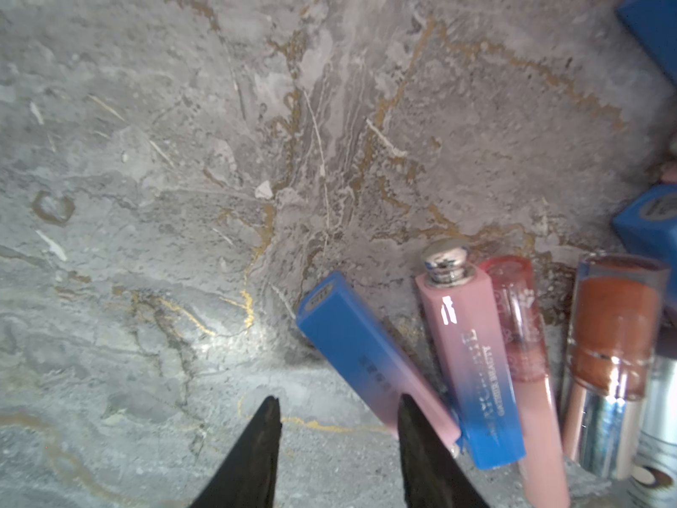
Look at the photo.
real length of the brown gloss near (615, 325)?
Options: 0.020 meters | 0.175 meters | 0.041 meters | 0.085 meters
0.085 meters
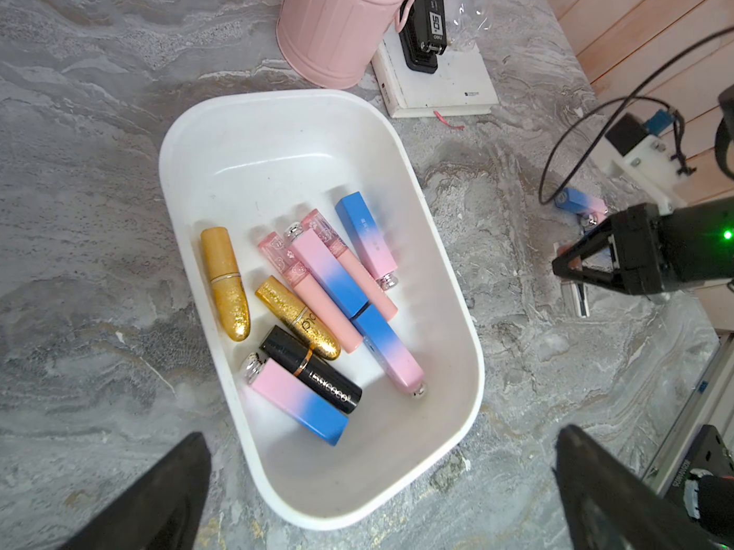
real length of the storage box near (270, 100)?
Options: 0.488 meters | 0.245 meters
0.245 meters
